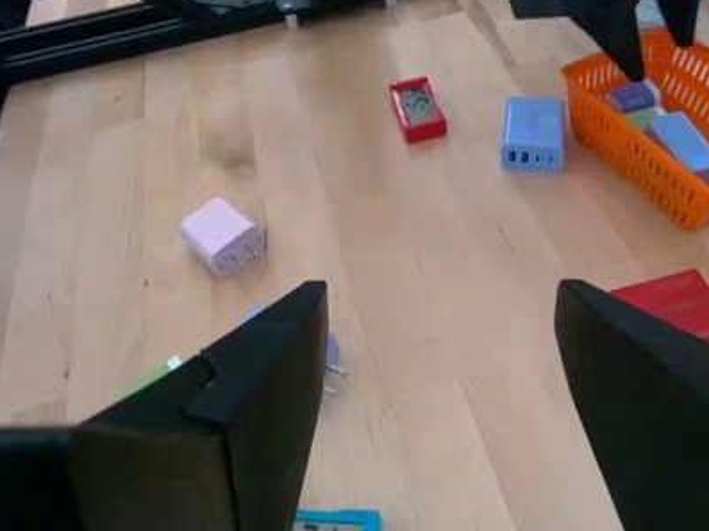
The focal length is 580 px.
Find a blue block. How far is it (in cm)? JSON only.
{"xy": [529, 145], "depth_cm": 43.0}
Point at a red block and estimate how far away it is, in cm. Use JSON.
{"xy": [675, 297], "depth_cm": 33.7}
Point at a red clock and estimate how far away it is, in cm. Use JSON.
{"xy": [422, 120], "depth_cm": 47.9}
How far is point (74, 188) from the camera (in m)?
0.48
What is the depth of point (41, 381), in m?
0.37
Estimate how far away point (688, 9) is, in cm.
40.4
